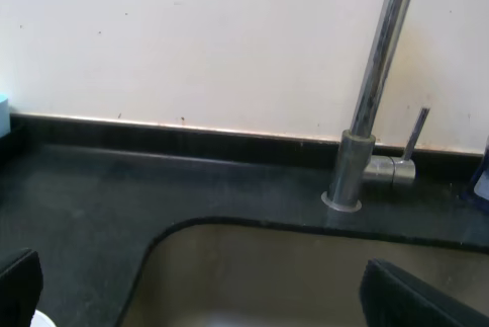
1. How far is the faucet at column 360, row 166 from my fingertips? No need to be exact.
Distance from the claw tips to the faucet at column 360, row 166 is estimated at 32 cm.
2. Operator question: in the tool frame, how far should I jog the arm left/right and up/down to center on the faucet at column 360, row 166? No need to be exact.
The alignment correction needed for the faucet at column 360, row 166 in the end effector's frame is 17 cm right and 11 cm down.
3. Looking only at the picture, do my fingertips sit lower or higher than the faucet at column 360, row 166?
In the picture, the fingertips appear lower than the faucet at column 360, row 166.
